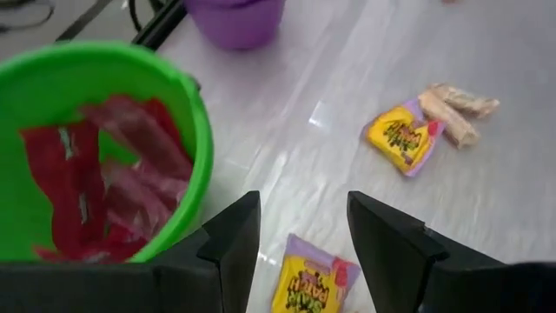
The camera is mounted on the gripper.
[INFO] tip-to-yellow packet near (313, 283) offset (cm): right: 1.8; down: 12.7; forward: 9.5
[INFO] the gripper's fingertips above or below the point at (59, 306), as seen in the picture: above
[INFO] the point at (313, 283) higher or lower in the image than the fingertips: lower
